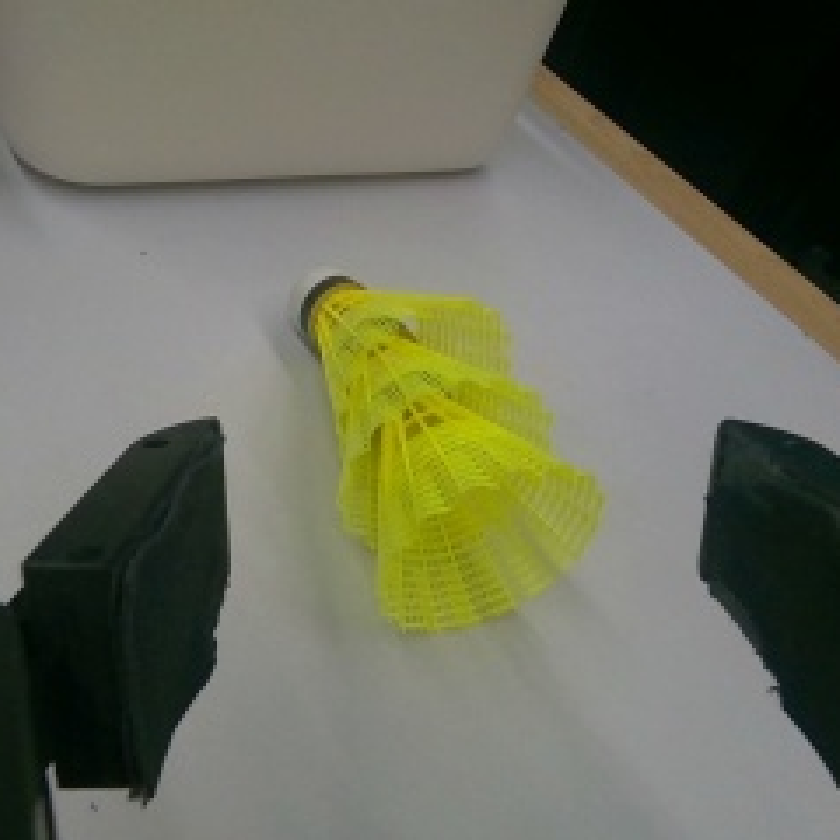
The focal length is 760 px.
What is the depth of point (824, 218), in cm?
143.8
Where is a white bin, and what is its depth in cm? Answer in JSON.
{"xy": [141, 89], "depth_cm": 28.0}
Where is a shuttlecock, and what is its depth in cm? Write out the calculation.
Pixel: (491, 551)
Edges: (378, 291), (514, 603)
Apparent size = sqrt((514 - 378)^2 + (603 - 291)^2) = 340 px
Physical size: about 10.5 cm
Distance = focal length * physical size / apparent size = 760 * 10.5 / 340 = 23.5 cm
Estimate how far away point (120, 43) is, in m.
0.264
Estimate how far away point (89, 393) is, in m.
0.237
